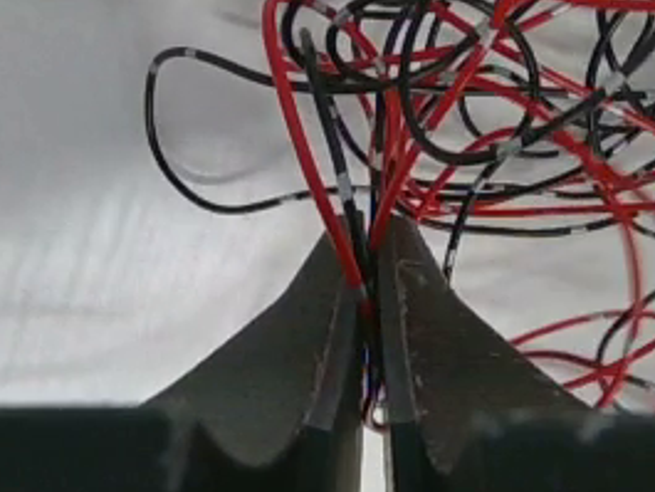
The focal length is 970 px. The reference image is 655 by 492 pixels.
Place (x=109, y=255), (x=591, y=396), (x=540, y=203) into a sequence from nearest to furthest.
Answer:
1. (x=109, y=255)
2. (x=540, y=203)
3. (x=591, y=396)

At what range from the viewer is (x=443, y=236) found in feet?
0.630

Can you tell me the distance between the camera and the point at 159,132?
16.5 centimetres

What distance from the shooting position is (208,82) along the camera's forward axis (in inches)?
6.43

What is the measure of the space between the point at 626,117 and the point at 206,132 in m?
0.082

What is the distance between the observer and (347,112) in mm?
173

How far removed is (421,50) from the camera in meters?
0.167

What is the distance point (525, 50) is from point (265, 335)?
0.299ft

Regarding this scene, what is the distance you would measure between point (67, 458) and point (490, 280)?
172mm

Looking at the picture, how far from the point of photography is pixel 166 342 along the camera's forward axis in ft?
0.606

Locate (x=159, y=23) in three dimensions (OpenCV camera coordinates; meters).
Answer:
(-0.029, -0.037, 0.156)

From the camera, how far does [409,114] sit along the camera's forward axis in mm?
165

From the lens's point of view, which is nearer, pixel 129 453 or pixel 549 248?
pixel 129 453

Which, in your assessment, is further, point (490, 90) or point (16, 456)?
point (490, 90)

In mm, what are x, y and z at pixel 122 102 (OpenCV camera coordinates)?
(-35, -24, 161)

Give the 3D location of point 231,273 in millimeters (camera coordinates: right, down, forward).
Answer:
(-19, 5, 182)

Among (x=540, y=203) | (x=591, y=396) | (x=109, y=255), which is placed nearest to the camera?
(x=109, y=255)

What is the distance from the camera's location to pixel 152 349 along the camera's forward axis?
18.5cm

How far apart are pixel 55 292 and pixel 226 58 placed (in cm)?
5.1

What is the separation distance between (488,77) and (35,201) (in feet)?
0.272

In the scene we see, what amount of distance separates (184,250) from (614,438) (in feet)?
0.488

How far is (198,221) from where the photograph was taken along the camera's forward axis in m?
0.175

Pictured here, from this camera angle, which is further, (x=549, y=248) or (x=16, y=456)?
(x=549, y=248)
